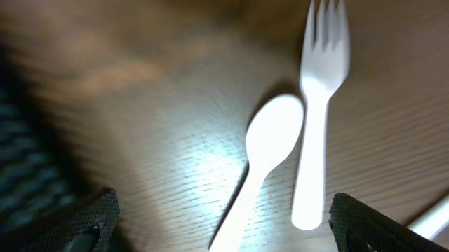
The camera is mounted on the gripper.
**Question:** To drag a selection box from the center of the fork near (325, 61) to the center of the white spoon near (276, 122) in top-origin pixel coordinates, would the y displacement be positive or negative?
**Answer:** Positive

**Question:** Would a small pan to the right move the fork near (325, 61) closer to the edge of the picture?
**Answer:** No

